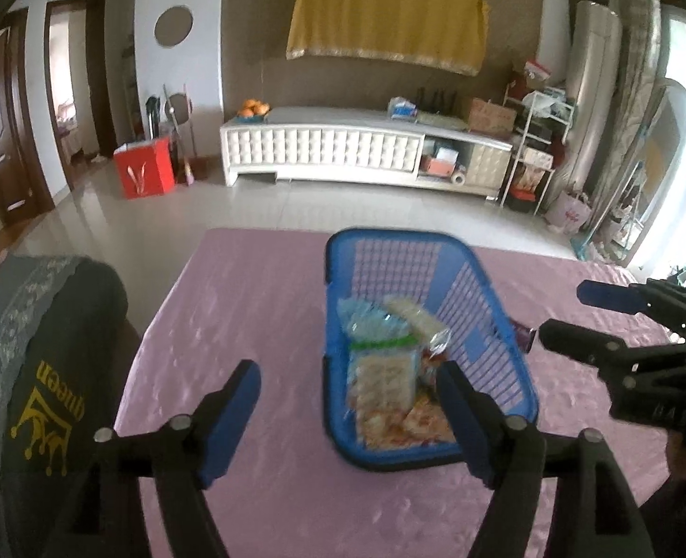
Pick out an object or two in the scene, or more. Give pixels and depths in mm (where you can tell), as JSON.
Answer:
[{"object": "white low cabinet", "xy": [342, 147], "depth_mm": 1483}, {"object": "blue plastic basket", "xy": [390, 266], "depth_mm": 373}, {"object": "pink-covered table", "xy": [247, 299], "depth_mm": 419}, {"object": "pale wafer pack", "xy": [414, 321]}, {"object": "clear cracker pack", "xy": [383, 380]}, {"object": "red box", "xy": [145, 168], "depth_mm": 1371}]

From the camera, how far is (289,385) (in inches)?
12.83

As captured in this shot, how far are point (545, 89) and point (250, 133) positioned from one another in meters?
1.777

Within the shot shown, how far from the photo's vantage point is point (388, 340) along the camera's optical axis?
0.293 m

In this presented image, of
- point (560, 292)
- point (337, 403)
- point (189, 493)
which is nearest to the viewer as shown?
point (189, 493)

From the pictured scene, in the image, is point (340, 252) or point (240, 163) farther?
point (240, 163)

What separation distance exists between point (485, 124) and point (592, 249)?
43.30 inches

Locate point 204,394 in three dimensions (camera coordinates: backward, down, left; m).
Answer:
(-0.304, 0.138, 0.168)

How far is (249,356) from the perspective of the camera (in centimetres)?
35.0

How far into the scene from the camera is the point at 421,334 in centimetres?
33.3

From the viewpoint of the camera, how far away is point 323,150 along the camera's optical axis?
4.901 ft

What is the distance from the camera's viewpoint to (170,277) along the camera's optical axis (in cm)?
107.2

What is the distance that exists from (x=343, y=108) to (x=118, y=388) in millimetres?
1756

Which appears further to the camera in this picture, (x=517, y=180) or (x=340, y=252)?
(x=517, y=180)

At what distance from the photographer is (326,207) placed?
1.469m

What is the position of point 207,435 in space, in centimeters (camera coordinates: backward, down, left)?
(-6.5, 4.2, 3.7)

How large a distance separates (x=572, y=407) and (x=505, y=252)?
1.168ft

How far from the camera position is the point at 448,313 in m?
0.366
